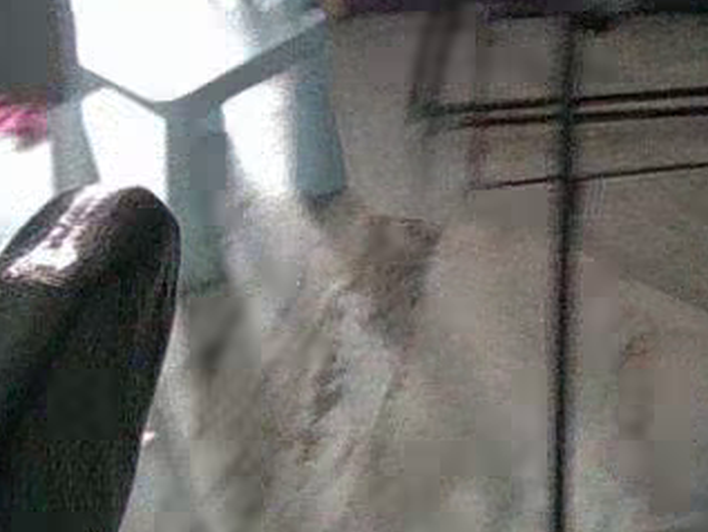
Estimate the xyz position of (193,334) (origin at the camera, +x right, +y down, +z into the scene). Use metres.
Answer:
(-0.188, 0.079, 1.100)

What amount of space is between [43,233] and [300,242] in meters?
1.14

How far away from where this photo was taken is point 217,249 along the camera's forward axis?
1142mm

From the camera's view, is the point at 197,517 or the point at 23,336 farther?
the point at 197,517

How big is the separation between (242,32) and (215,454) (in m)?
0.49

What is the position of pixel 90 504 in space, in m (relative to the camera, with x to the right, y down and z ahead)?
(-0.021, 0.019, 0.078)

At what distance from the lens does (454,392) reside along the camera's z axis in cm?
102.9

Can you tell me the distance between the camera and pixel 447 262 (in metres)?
1.18

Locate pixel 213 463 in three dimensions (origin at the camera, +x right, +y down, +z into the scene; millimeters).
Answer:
(-144, 202, 970)

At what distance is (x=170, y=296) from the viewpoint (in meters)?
0.10

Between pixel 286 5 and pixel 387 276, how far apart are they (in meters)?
0.36

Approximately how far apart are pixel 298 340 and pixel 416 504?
254 millimetres

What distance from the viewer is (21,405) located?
0.07m

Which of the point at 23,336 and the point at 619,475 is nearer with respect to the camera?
the point at 23,336

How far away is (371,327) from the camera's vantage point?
3.620ft

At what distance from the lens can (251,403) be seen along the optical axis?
1027mm

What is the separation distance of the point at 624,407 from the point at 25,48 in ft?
2.48

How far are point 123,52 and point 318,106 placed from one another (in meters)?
0.26

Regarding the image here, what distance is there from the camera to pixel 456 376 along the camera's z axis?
104.4 centimetres

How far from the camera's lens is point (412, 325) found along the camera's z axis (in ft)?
3.62

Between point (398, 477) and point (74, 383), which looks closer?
point (74, 383)
